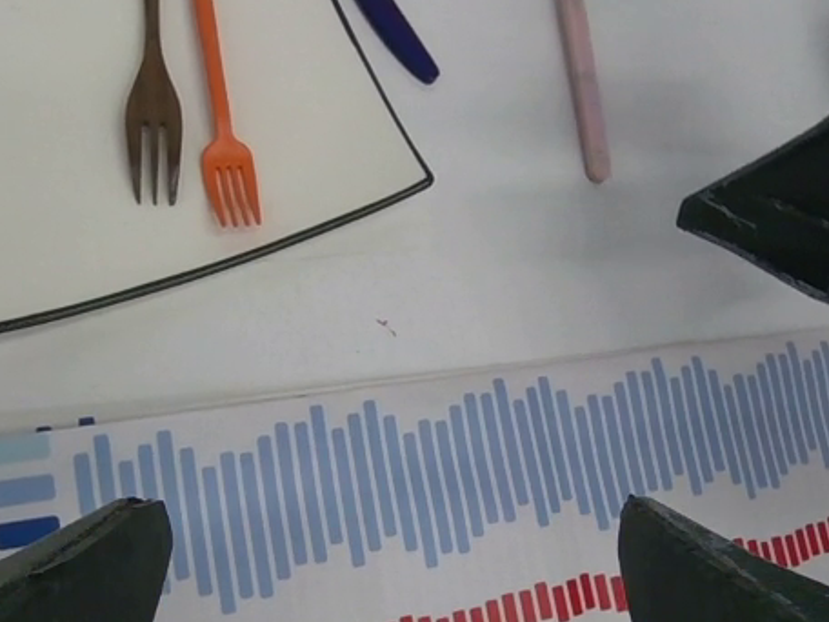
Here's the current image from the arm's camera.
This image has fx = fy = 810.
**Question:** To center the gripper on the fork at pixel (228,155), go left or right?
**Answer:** Left

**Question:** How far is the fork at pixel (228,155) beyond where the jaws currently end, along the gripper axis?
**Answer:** 23.9 centimetres

